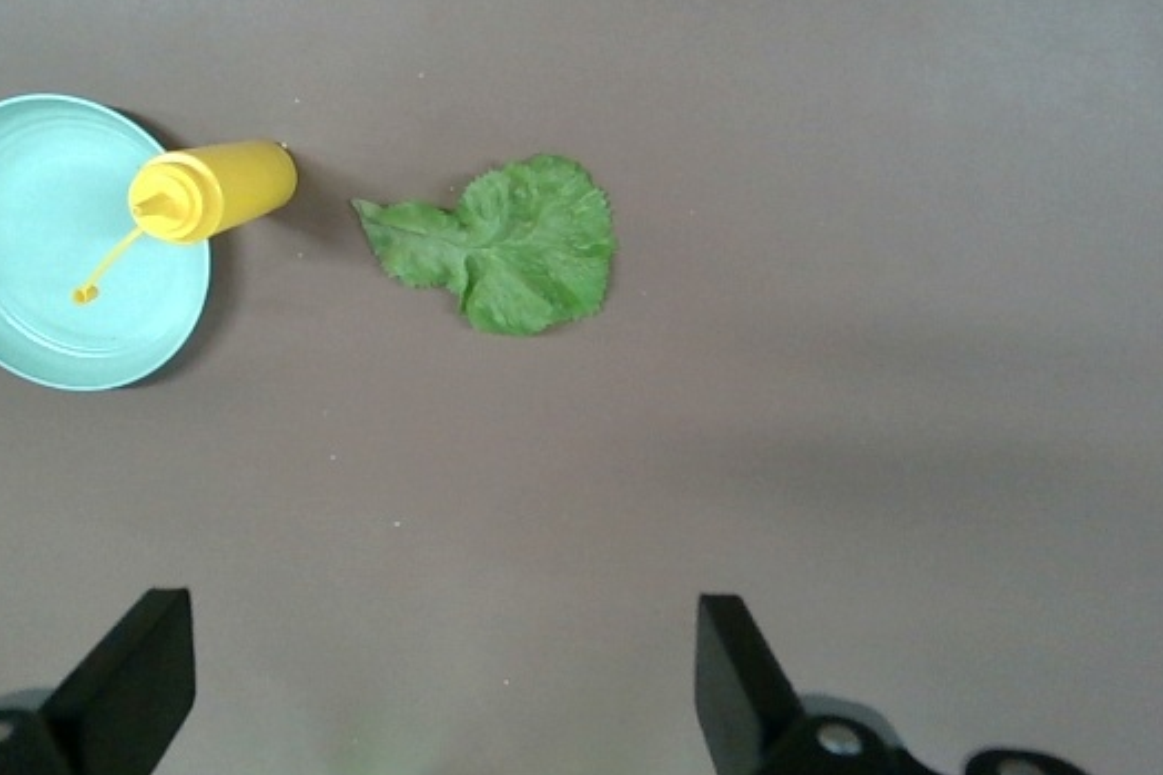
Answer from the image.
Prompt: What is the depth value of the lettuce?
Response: Its depth is about 21.9 in.

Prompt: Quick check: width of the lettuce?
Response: roughly 5.6 in

